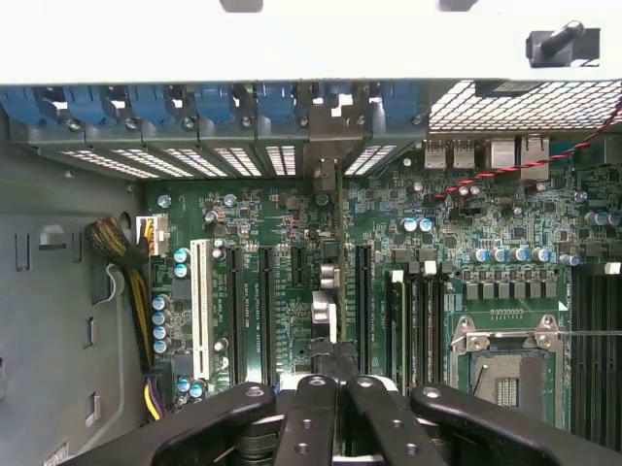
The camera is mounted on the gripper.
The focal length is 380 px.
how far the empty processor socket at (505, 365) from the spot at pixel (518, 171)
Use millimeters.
126 millimetres
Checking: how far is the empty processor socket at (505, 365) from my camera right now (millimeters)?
249 millimetres or so.
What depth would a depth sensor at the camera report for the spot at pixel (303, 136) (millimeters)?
Around 138 millimetres.
